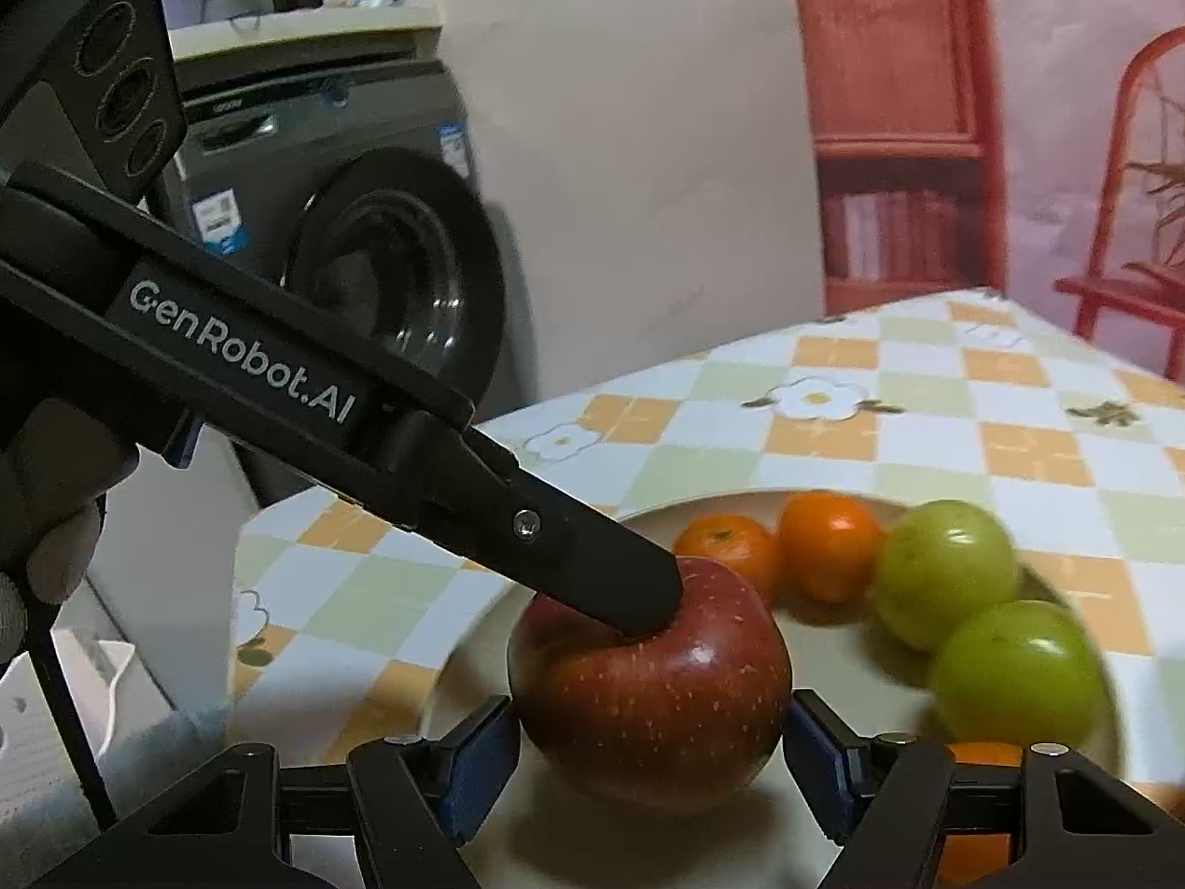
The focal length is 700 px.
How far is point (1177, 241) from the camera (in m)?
0.553
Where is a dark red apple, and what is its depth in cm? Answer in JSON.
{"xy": [670, 721], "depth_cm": 11.9}
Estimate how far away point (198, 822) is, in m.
0.067
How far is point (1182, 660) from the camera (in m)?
0.191
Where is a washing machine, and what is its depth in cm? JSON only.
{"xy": [322, 169], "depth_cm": 78.6}
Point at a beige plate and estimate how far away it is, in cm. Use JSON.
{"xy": [545, 839], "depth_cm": 17.5}
